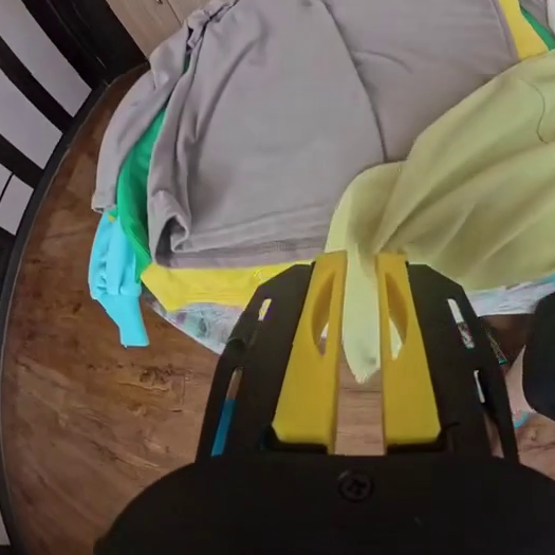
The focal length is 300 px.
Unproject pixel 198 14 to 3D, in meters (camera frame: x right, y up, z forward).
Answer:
(-0.201, 0.503, 0.455)

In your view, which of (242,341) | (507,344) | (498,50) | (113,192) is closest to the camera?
(242,341)

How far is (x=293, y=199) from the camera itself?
0.280 metres

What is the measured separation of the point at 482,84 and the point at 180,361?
123.1cm

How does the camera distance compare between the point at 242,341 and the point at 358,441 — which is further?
the point at 358,441

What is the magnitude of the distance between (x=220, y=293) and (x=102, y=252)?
9.53 inches

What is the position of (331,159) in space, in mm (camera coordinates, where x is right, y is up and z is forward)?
(46, 110, 259)

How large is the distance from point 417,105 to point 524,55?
0.178 metres

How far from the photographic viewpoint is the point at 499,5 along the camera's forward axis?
0.723ft

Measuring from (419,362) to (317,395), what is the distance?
0.092 feet

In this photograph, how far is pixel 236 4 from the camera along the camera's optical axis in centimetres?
46.7

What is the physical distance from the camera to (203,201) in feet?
1.101

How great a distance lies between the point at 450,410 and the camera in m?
0.058

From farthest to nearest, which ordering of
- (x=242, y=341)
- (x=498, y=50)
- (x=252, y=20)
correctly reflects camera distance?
(x=252, y=20) → (x=498, y=50) → (x=242, y=341)

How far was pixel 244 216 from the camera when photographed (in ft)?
1.016

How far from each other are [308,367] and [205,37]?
59.8cm

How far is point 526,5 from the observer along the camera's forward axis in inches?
8.76

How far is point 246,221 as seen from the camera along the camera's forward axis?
30.8cm

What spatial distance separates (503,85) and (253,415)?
0.325m

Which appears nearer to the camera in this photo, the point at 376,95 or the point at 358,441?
the point at 376,95

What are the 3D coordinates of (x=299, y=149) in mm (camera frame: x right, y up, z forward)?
(18, 127, 282)

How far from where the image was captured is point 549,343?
0.303m

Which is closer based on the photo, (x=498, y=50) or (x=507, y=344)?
(x=498, y=50)
